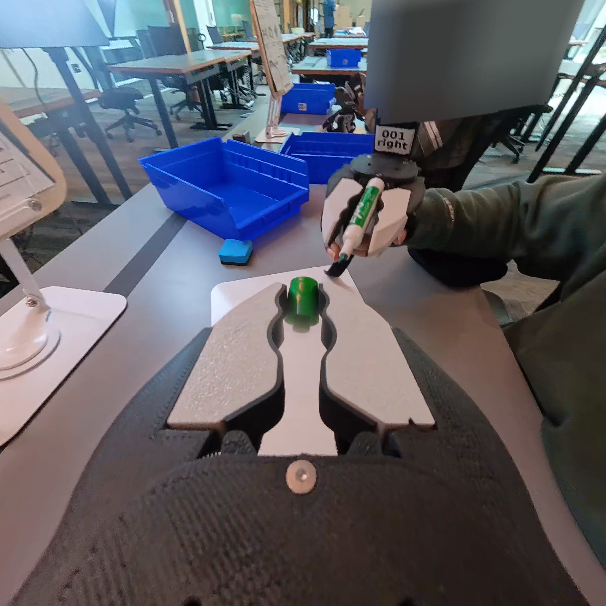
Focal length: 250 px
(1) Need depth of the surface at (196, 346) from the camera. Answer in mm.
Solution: about 86 millimetres
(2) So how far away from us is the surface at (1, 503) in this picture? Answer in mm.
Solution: about 229 millimetres
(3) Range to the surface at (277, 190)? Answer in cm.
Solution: about 59.7 centimetres
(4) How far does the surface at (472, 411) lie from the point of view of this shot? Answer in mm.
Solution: about 67 millimetres
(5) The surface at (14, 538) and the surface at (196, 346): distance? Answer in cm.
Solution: about 30.4 centimetres
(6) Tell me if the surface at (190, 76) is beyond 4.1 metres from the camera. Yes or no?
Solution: no
